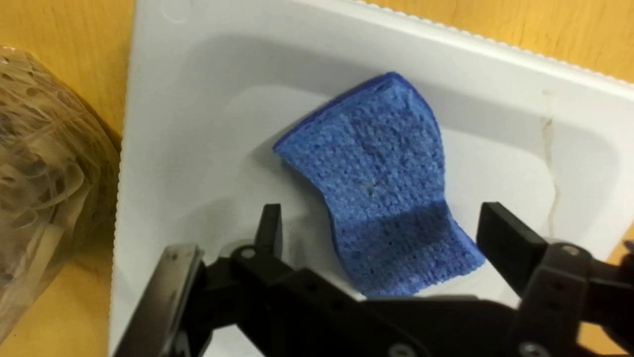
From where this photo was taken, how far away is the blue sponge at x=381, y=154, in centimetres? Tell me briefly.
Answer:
That's 16.5 cm.
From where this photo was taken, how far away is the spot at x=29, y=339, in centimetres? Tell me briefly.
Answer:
That's 44.3 cm.
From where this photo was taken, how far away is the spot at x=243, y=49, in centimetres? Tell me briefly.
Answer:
That's 16.4 cm.
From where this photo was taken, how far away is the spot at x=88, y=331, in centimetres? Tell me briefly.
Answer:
That's 43.9 cm.
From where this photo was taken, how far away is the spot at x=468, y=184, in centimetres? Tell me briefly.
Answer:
That's 18.9 cm.
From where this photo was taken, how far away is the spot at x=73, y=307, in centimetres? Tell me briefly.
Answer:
That's 42.4 cm.
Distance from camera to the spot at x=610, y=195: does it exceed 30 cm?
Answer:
no
